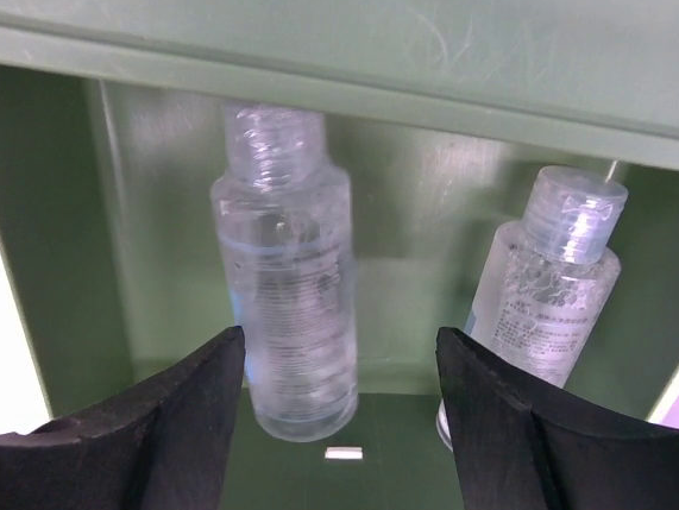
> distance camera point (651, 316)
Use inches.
About 5.7 in from the camera.
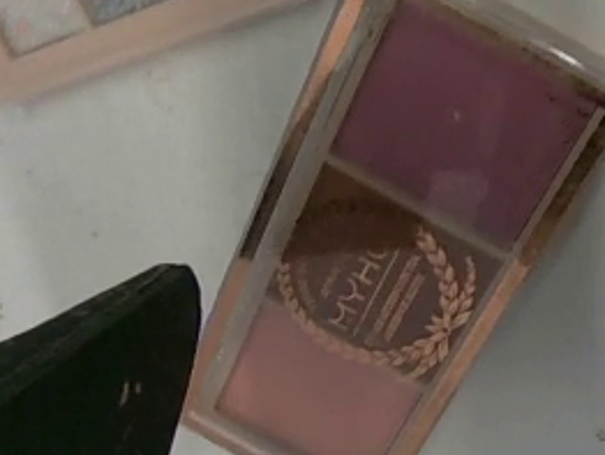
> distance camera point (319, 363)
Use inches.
About 6.9 in from the camera.
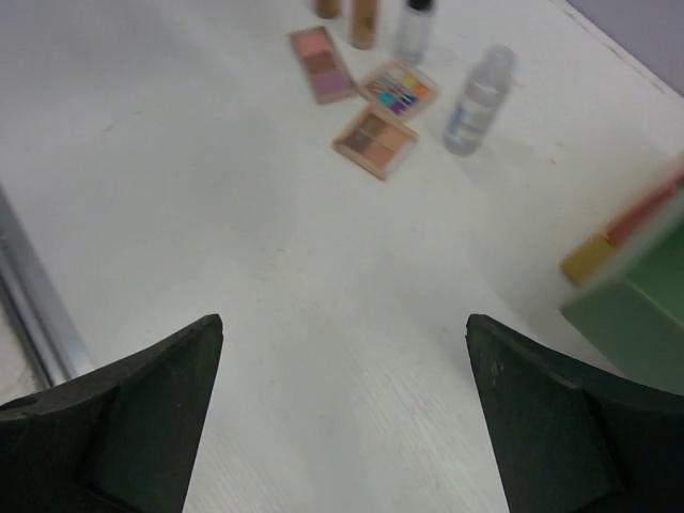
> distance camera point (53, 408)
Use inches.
About 2.8 in from the camera.
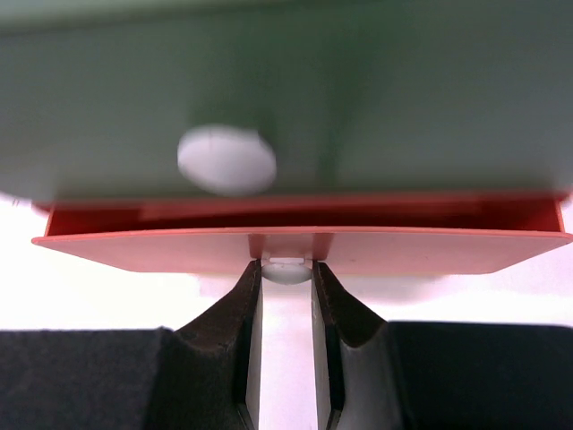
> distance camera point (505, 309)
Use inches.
About 8.9 in from the camera.
